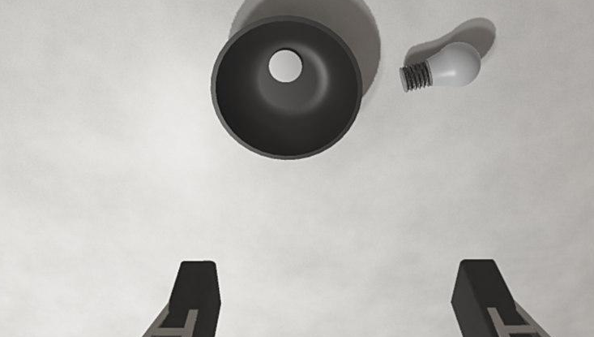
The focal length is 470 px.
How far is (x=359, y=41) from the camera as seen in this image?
0.30 meters

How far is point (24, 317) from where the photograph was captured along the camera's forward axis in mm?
417

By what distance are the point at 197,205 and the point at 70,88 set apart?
11.8 centimetres

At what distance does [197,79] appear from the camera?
30.9 centimetres

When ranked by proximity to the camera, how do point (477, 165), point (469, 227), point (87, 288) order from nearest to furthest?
1. point (477, 165)
2. point (469, 227)
3. point (87, 288)

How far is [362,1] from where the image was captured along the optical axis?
0.28 meters

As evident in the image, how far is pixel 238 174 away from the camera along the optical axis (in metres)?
0.34

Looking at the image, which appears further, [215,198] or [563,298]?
[563,298]

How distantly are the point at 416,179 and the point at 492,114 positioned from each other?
6.9 cm

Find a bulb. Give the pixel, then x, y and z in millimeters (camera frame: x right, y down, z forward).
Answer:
(443, 68), at (89, -60, 281)

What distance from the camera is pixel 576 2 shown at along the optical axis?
0.932 feet

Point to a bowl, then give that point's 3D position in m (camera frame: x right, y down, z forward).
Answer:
[294,104], at (-0.002, -0.043, 0.313)

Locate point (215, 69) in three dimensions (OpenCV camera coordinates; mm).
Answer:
(-48, -58, 278)

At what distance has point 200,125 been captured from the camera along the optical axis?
32.5 centimetres

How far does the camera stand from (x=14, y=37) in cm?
29.5

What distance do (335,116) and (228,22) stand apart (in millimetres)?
89

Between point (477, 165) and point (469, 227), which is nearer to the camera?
point (477, 165)

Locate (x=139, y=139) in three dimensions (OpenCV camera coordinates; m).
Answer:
(-0.110, -0.020, 0.330)

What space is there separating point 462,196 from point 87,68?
28.0cm

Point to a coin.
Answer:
[285, 66]
